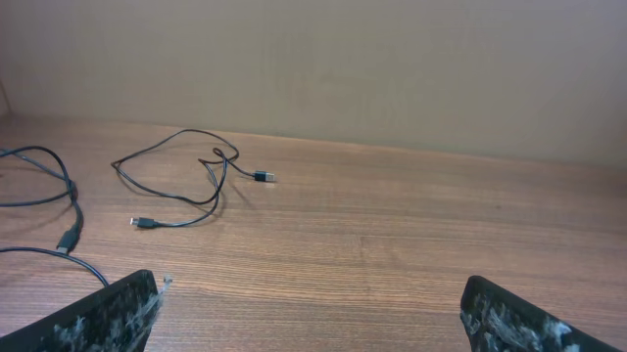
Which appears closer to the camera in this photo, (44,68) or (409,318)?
(409,318)

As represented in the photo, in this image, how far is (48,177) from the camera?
42.5 centimetres

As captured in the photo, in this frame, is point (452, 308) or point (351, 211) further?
point (351, 211)

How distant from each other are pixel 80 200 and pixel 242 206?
0.648ft

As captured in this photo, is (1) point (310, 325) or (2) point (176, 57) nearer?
(1) point (310, 325)

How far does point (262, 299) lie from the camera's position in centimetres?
29.5

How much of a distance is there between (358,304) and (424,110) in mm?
432

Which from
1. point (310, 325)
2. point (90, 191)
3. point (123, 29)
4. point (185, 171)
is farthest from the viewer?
point (123, 29)

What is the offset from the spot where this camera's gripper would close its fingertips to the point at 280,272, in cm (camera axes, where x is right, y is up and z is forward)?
(-3.3, -6.4, 23.0)

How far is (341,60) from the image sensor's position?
563 millimetres

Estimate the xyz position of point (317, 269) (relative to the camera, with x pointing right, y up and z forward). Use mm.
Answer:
(4, -97, 335)

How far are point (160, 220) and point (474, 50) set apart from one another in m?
0.571

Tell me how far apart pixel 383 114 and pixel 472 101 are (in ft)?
0.557

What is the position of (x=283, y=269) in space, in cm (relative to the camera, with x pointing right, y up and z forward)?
(-3.1, -9.6, 33.0)

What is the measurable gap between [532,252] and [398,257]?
18.1cm

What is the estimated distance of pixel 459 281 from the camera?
341 millimetres

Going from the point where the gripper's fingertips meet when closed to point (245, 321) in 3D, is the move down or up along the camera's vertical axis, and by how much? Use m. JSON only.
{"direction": "down", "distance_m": 0.091}

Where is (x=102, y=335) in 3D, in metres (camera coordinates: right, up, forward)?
(-0.048, -0.036, 0.072)

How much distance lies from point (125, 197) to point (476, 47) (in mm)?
604

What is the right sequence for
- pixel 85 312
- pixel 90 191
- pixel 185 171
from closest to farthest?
pixel 85 312 → pixel 90 191 → pixel 185 171

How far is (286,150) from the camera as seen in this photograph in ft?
1.880

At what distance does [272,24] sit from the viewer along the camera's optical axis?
53.3 centimetres

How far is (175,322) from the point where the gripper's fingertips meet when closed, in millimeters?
224

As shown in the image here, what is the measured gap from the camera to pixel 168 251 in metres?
0.333

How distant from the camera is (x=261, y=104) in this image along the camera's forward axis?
601 mm

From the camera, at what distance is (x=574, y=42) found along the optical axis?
0.550m

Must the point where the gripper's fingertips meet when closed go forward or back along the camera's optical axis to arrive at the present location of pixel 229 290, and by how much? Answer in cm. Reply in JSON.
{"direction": "forward", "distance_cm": 20.4}
